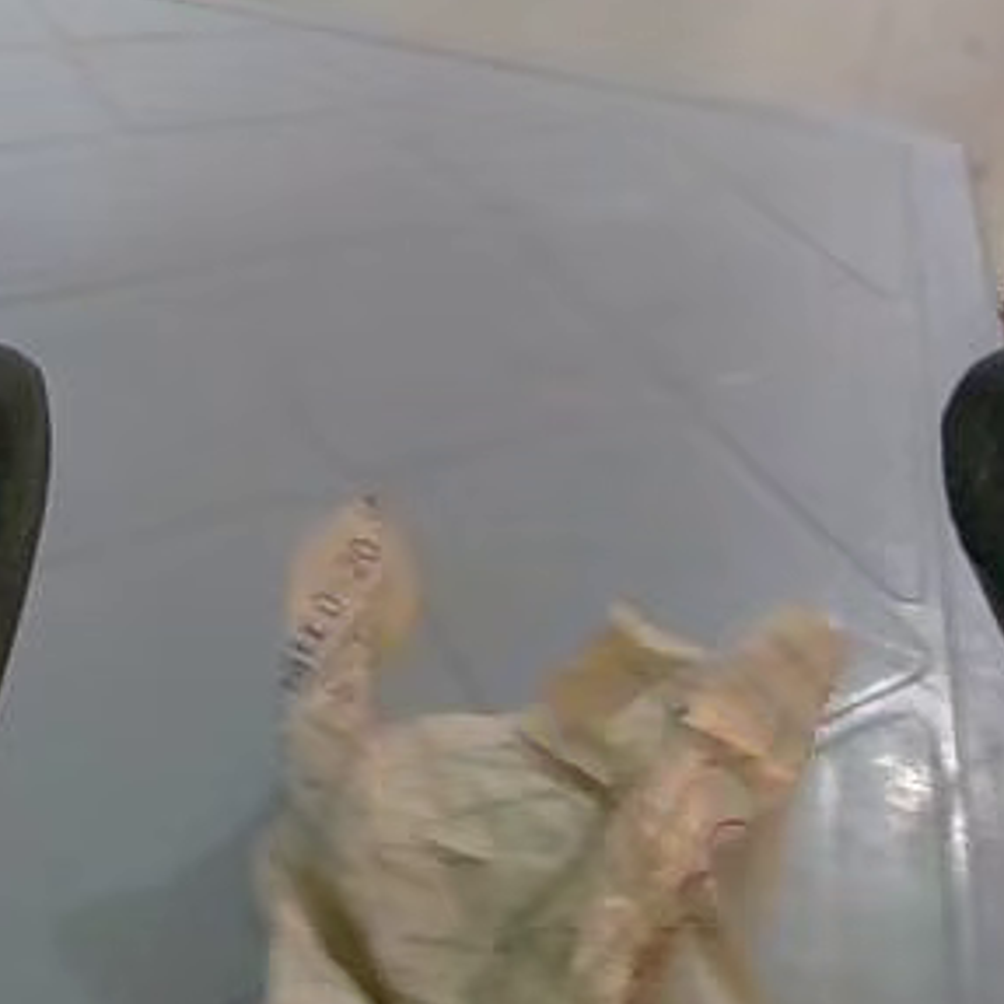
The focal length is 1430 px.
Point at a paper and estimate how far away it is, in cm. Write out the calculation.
Pixel: (508, 897)
Edges: (276, 825), (763, 902)
Span in the image = sqrt((763 - 276)^2 + (902 - 825)^2) = 493 px
True span ≈ 7.4 cm
Depth = focal length * true span / span in the image = 1430 * 7.4 / 493 = 21.5 cm
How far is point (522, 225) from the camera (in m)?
0.49
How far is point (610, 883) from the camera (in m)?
0.19
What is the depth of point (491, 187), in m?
0.52
